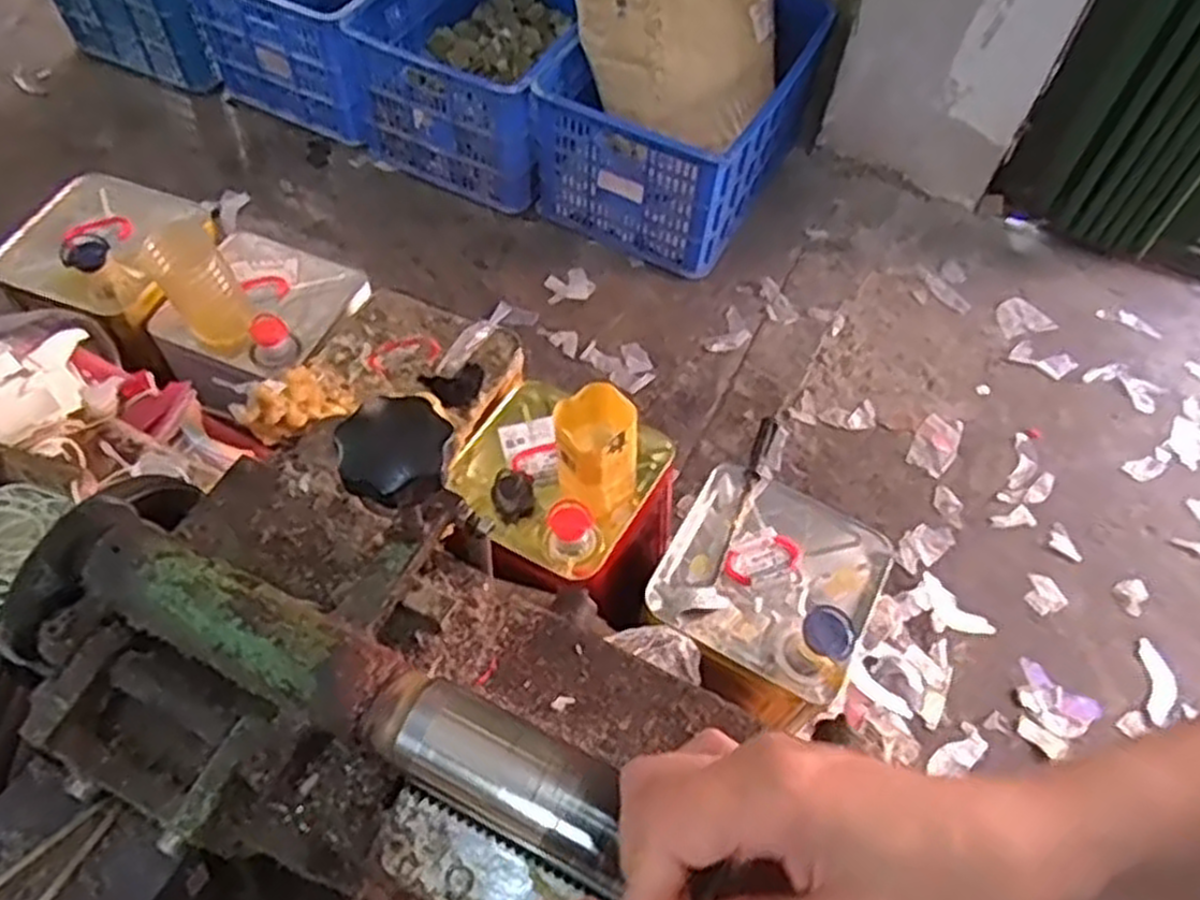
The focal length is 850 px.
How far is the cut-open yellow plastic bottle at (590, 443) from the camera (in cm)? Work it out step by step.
Edges: (598, 381), (598, 522)
Real size ≈ 16.1 cm
Size in the image = 522 − 381 = 141 px
Distance = focal length × real size / size in the image = 850 × 16.1 / 141 = 97.1 cm
